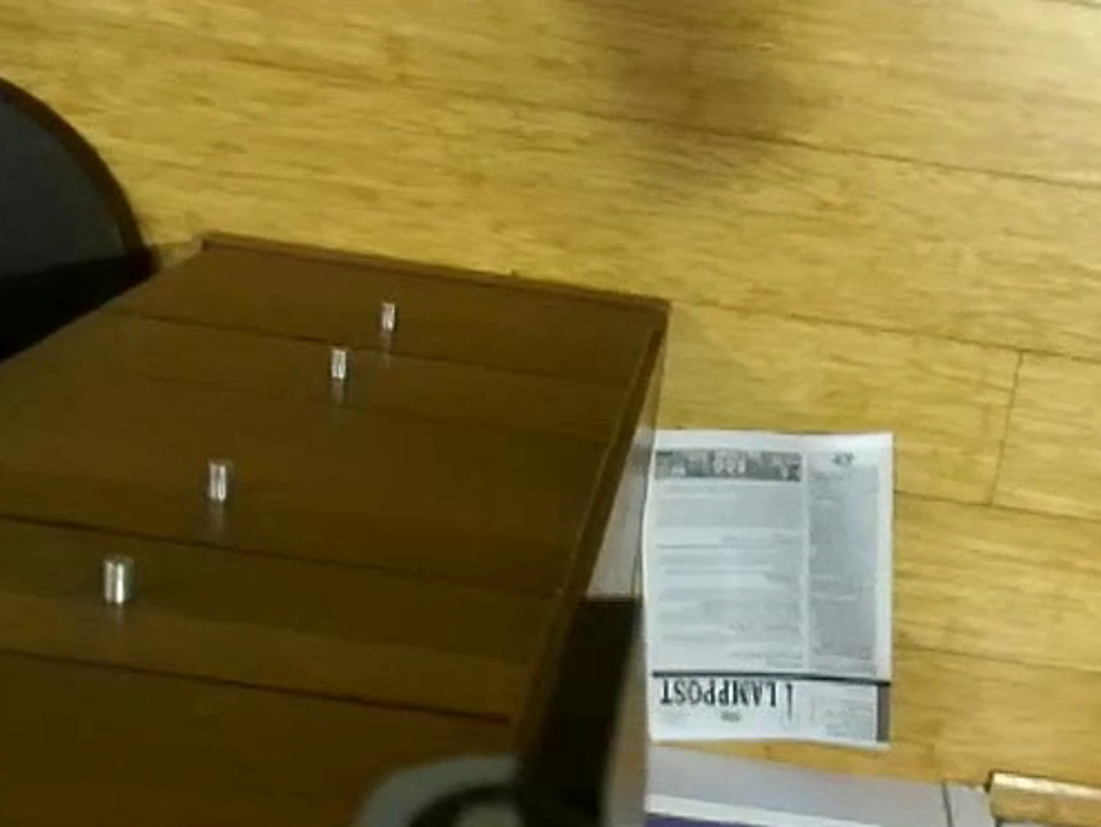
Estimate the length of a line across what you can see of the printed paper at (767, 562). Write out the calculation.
Physical size ≈ 28.0 cm
Endpoints: (766, 740), (769, 432)
Size in pixels = √((769 - 766)² + (740 - 432)²) = 308 px
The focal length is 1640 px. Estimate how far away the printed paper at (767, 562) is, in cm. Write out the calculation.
Distance from the camera = focal length · physical size / size in pixels = 1640 · 28.0 / 308 = 149.1 cm
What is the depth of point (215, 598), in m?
0.687
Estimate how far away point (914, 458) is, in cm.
137.3
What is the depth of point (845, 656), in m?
1.420
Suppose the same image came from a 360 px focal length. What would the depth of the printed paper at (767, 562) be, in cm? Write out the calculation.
Distance from the camera = focal length · physical size / size in pixels = 360 · 28.0 / 308 = 32.7 cm
